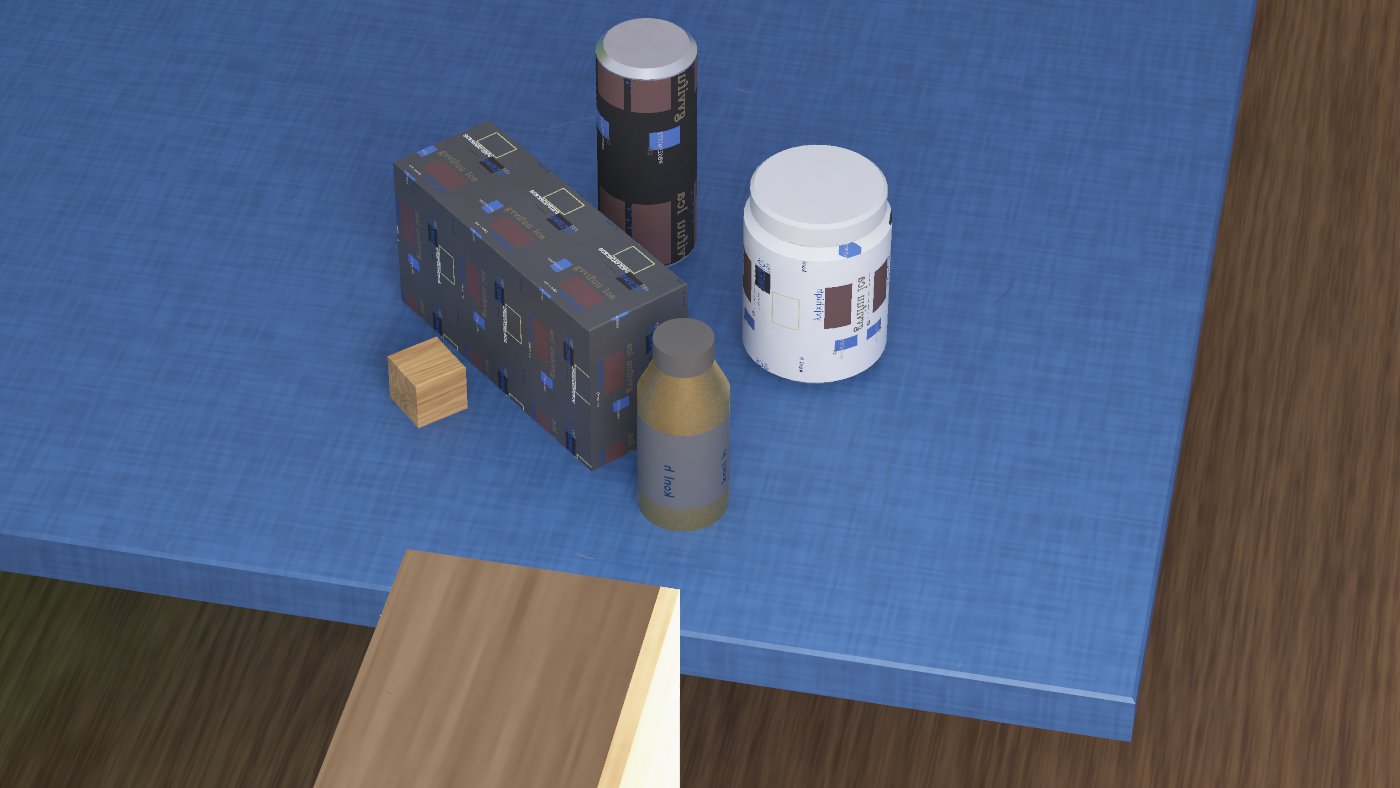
**Question:** distance from camera to the block at 427,382? (Unit: feet) Answer in a sentence.
**Answer:** It's 6.3ft away.

**Question:** What's the camera depth reading for the bottle at 683,429? (Unit: feet) Answer in a sentence.
**Answer:** That's 6.1ft.

**Question:** How far into the scene is the box at 532,286, counting from the camera? (Unit: feet) Answer in a sentence.
**Answer:** That's 6.2ft.

**Question:** How far from the camera would you say the jar at 816,264 is? (Unit: feet) Tell me briefly.
**Answer:** About 6.3ft.

**Question:** Report the depth value at the surface at 1008,30. (Unit: feet) Answer in a sentence.
**Answer:** It's roughly 7.3ft from the lens.

**Question:** I'm trying to tell which is farther from the camera, the surface at 1257,337 or the surface at 840,87. Answer in a sentence.
**Answer:** The surface at 1257,337 is more distant.

